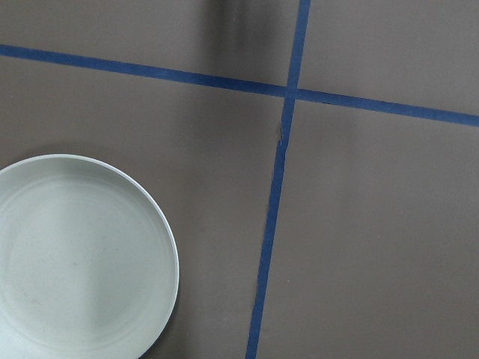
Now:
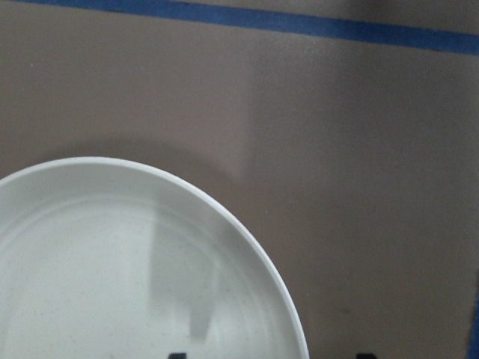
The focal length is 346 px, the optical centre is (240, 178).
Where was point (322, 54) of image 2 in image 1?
[184, 92]
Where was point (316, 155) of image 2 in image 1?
[184, 148]
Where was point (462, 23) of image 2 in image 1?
[255, 76]
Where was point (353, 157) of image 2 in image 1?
[203, 148]
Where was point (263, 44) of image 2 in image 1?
[151, 86]
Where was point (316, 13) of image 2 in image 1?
[180, 69]
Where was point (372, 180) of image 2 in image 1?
[213, 160]
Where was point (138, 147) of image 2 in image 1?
[81, 146]
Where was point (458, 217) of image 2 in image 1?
[256, 177]
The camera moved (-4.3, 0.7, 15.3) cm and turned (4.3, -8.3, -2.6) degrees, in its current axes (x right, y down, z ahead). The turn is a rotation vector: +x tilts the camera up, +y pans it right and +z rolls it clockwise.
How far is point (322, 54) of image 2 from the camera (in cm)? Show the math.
Match in image 1: (184, 92)
Lens distortion: small
Without the rotation = (184, 92) rotated by (-4.3, 8.3, 2.6) degrees = (238, 119)
Parallax in x = 238 − 322 = -84 px
Pixels from centre = 238 − 240 = -2 px
Depth = (focal length × move right − pixels from centre × move ahead) / parallax = (346 × (-4.3) − (-2) × 15.3) / (-84) = (-1487.8 − (-30.6)) / (-84) = -1457.2 / (-84) = 17.3 cm
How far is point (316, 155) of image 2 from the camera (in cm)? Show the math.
Match in image 1: (184, 148)
Lens distortion: small
Without the rotation = (184, 148) rotated by (-4.3, 8.3, 2.6) degrees = (236, 173)
Parallax in x = 236 − 316 = -80 px
Pixels from centre = 236 − 240 = -4 px
Depth = (focal length × move right − pixels from centre × move ahead) / parallax = (346 × (-4.3) − (-4) × 15.3) / (-80) = (-1487.8 − (-61.2)) / (-80) = -1426.6 / (-80) = 17.8 cm
